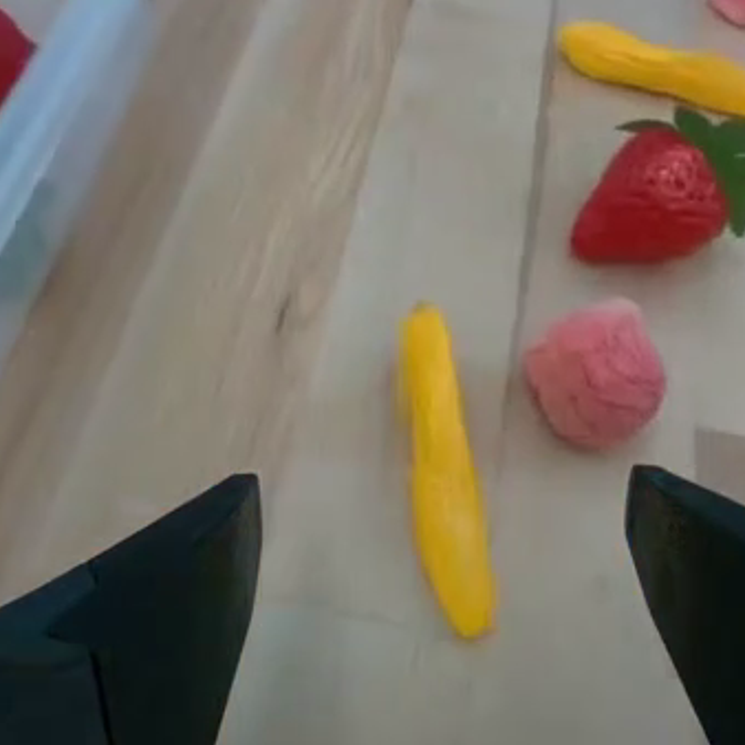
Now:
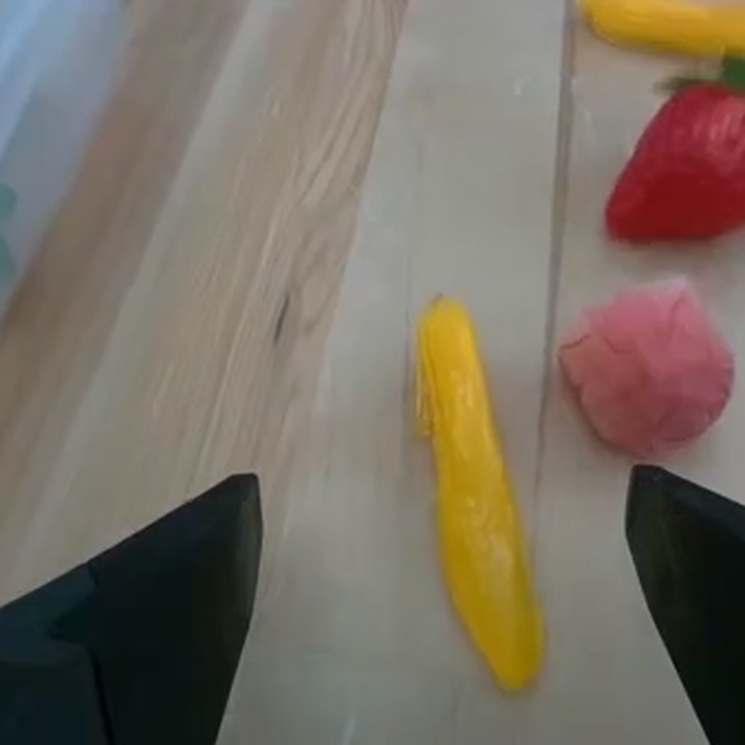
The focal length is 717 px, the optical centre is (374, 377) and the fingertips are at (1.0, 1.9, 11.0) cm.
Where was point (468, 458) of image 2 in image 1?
[440, 444]
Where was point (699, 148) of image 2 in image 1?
[651, 187]
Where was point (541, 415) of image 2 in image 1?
[504, 410]
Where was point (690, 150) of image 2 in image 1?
[644, 188]
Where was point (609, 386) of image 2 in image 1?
[561, 390]
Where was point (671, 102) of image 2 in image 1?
[630, 143]
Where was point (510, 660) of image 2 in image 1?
[468, 615]
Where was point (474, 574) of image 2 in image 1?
[442, 543]
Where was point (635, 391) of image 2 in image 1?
[583, 395]
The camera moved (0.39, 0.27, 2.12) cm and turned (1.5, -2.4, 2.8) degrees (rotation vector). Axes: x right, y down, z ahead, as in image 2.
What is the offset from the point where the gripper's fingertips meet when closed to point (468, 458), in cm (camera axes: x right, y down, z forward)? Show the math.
In image 1: (440, 444)
Lens distortion: small
With the camera's turn undone = (440, 444) rotated by (-1.5, 2.4, -2.8) degrees = (474, 459)
Disparity in x = 474 - 468 = 6 px, too small to triangulate
Estimated depth ≈ 12.2 cm
Right of the camera = (x - centre x) × depth / focal length = (468 - 374) × 12.2 / 717 = 1.6 cm
Down from the camera = (y - centre y) × depth / focal length = (458 - 377) × 12.2 / 717 = 1.4 cm
From the fingertips = (right, down, depth) - fingertips = (1.6, 1.4, 12.2) - (1.0, 1.9, 11.0) = (0.6, -0.5, 1.2) cm
Between the fingers? maybe
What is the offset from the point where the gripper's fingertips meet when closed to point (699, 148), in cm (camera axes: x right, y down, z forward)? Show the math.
In image 1: (651, 187)
Lens distortion: small
With the camera's turn undone = (651, 187) rotated by (-1.5, 2.4, -2.8) degrees = (675, 190)
Disparity in y = 190 - 148 = 42 px
Pixels from centre = 190 - 377 = -187 px
Depth = (focal length × move down - pixels from centre × move ahead) / disparity = (717 × 0.27 - (-187) × 2.12) / 42 = (193.59 - (-396.44)) / 42 = 590.03 / 42 = 14.0 cm
Right of the camera = (x - centre x) × depth / focal length = (699 - 374) × 14.0 / 717 = 6.3 cm
Down from the camera = (y - centre y) × depth / focal length = (148 - 377) × 14.0 / 717 = -4.5 cm
From the fingertips = (right, down, depth) - fingertips = (6.3, -4.5, 14.0) - (1.0, 1.9, 11.0) = (5.3, -6.4, 3.0) cm
Between the fingers? no
